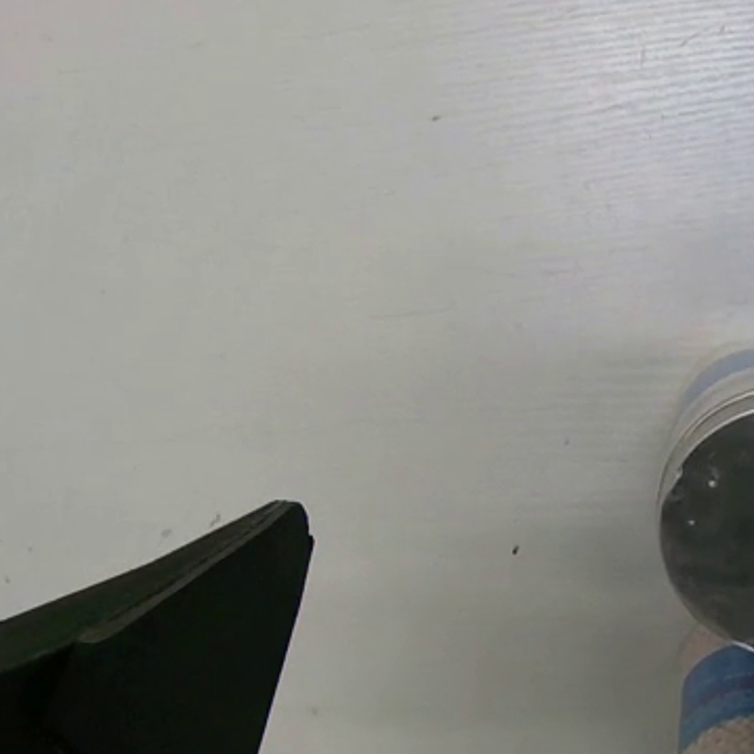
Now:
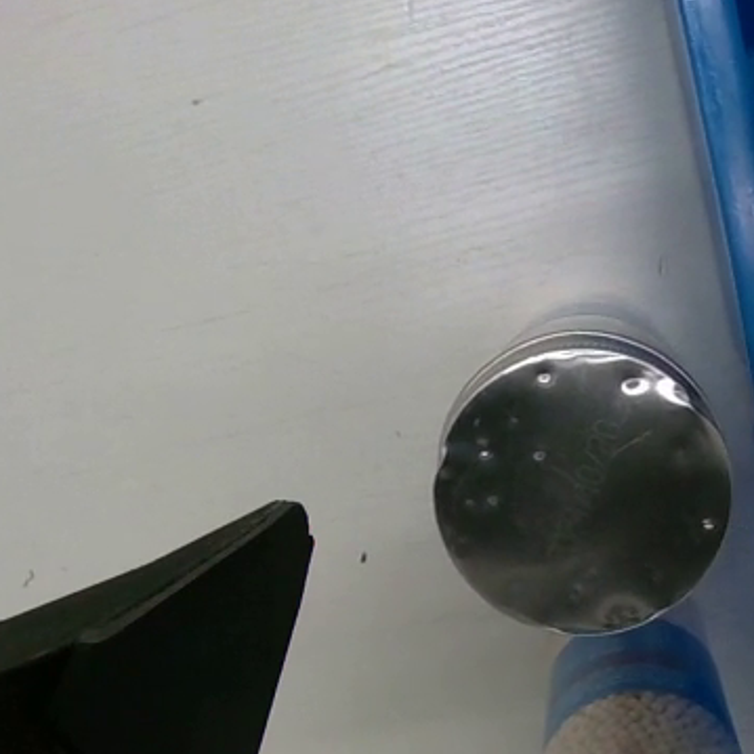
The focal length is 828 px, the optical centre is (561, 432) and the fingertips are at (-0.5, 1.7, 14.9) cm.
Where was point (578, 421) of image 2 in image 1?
out of view
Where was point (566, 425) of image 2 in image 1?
out of view
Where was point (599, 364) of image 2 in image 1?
out of view
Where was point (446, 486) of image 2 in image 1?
[674, 506]
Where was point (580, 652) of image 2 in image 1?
[716, 670]
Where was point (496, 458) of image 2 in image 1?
[723, 489]
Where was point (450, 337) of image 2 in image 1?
[631, 358]
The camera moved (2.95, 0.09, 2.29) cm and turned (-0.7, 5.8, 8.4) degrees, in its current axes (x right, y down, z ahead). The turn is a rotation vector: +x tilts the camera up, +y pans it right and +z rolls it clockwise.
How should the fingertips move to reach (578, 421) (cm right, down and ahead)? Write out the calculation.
Match in image 1: out of view, so can't triangulate
Depth by eye ≈ 15.1 cm
Right of the camera = (x - centre x) × depth / focal length = (578 - 561) × 15.1 / 828 = 0.3 cm
Down from the camera = (y - centre y) × depth / focal length = (421 - 432) × 15.1 / 828 = -0.2 cm
From the fingertips = (right, down, depth) - fingertips = (0.3, -0.2, 15.1) - (-0.5, 1.7, 14.9) = (0.8, -1.9, 0.2) cm
Would the fingertips close on that exact spot? no
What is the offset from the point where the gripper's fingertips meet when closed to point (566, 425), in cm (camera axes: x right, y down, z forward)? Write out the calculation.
Match in image 1: out of view, so can't triangulate
Depth by eye ≈ 15.1 cm
Right of the camera = (x - centre x) × depth / focal length = (566 - 561) × 15.1 / 828 = 0.1 cm
Down from the camera = (y - centre y) × depth / focal length = (425 - 432) × 15.1 / 828 = -0.1 cm
From the fingertips = (right, down, depth) - fingertips = (0.1, -0.1, 15.1) - (-0.5, 1.7, 14.9) = (0.6, -1.8, 0.2) cm
Would the fingertips close on that exact spot? maybe
